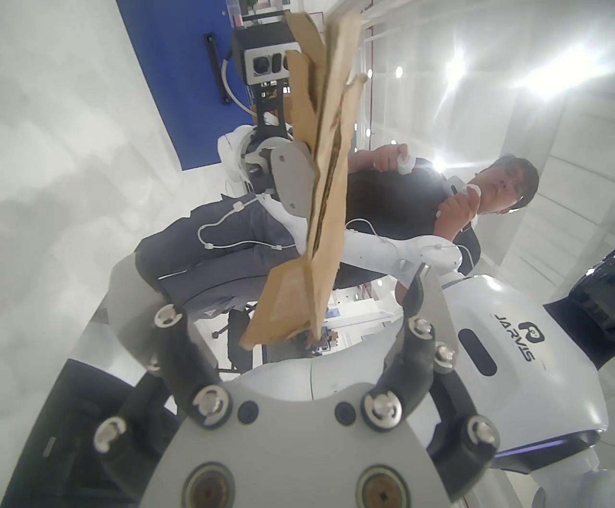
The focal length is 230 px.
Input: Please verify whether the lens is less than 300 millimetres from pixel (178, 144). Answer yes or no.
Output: no
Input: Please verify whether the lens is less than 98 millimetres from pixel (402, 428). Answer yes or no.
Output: yes
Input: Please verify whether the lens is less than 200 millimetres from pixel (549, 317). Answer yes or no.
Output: no
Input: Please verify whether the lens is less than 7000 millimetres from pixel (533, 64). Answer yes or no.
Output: yes
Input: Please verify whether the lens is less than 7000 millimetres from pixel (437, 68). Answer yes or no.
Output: yes
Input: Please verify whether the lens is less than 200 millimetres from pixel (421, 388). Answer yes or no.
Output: yes
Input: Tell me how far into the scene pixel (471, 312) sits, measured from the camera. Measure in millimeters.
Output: 352
